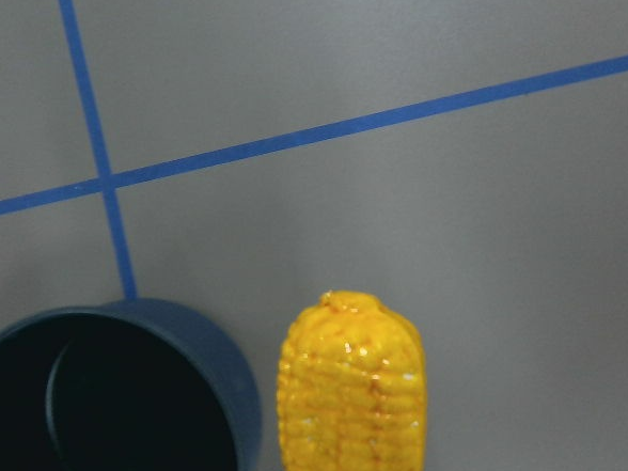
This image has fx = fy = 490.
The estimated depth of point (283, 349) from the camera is 165 mm.
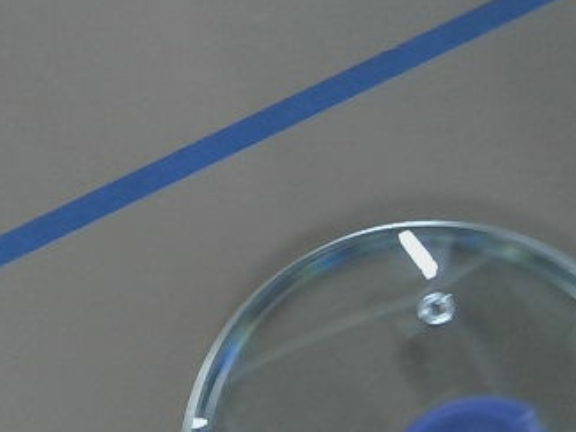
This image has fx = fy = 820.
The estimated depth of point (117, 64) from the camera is 314 mm.
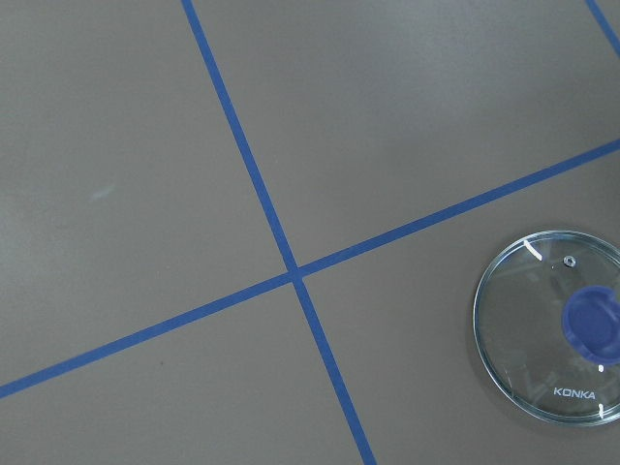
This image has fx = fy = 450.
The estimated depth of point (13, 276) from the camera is 419 mm.
